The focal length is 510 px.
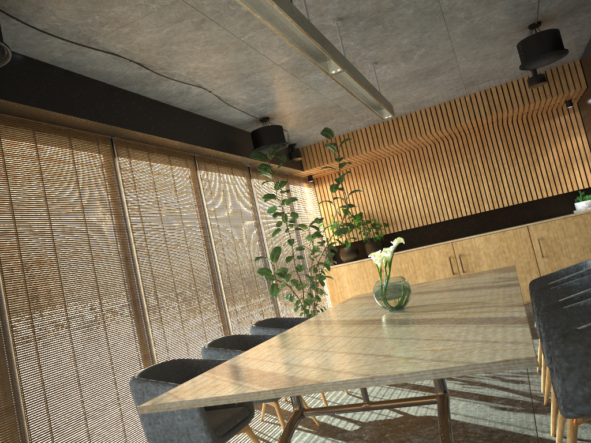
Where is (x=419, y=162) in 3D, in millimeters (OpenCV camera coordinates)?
(2326, -1100, 9615)

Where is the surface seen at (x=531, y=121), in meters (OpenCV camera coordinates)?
(4.09, -1.73, 8.89)

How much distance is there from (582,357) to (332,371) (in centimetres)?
119

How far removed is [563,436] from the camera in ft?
9.79

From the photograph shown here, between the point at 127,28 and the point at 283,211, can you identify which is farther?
the point at 283,211

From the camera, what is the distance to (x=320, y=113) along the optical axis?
7387 millimetres

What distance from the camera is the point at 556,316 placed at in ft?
9.93

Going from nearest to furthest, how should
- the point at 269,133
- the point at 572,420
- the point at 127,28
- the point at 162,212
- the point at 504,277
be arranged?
the point at 572,420 < the point at 127,28 < the point at 504,277 < the point at 162,212 < the point at 269,133

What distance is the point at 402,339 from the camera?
2.71 m

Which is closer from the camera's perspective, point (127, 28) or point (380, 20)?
point (127, 28)

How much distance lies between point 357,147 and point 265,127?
2.54 metres

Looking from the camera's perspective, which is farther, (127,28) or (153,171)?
(153,171)

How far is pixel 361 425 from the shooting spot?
4313 millimetres

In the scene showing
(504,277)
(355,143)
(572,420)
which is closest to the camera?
(572,420)

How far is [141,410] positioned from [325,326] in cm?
172

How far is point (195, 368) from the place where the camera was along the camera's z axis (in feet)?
12.9

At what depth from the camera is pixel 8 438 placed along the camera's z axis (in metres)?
3.42

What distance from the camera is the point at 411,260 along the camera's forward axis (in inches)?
358

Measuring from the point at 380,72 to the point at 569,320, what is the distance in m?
4.06

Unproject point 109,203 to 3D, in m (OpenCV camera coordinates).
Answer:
(-1.75, -0.17, 4.84)

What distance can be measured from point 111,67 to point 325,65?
196 cm

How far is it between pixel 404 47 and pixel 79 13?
338cm

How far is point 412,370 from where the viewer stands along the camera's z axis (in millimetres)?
2020
